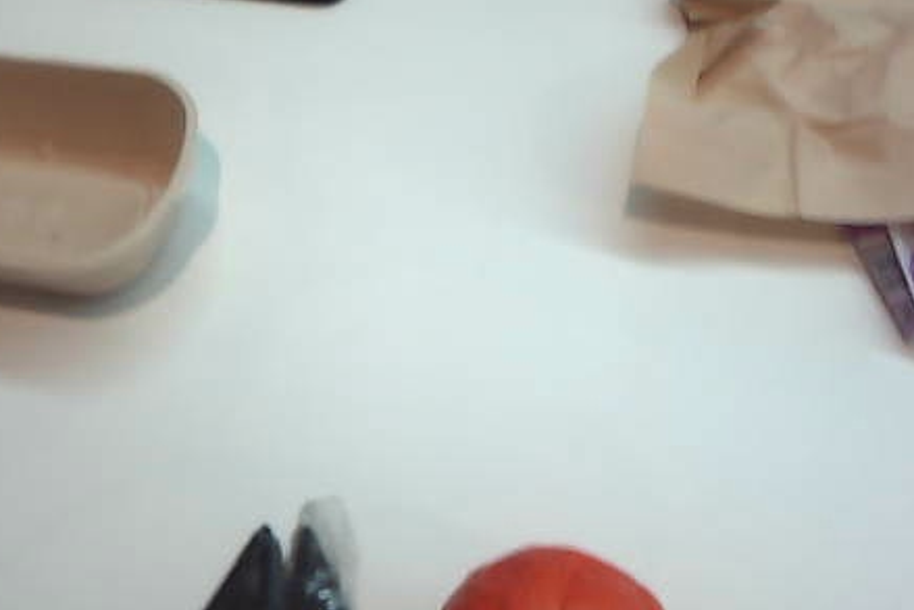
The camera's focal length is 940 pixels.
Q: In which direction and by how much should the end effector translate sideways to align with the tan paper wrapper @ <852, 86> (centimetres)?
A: Right: 21.1 cm.
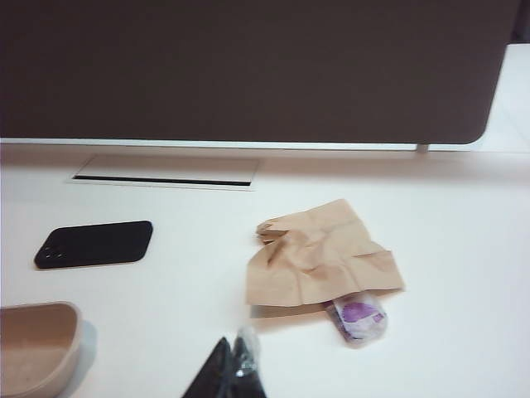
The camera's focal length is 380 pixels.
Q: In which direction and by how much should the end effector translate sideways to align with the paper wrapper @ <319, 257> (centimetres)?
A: Right: 6.7 cm.
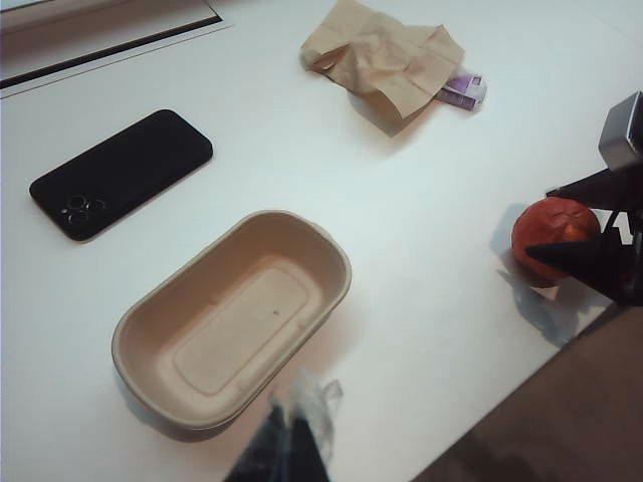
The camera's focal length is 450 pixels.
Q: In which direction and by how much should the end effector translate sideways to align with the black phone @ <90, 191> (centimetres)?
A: Left: 22.1 cm.
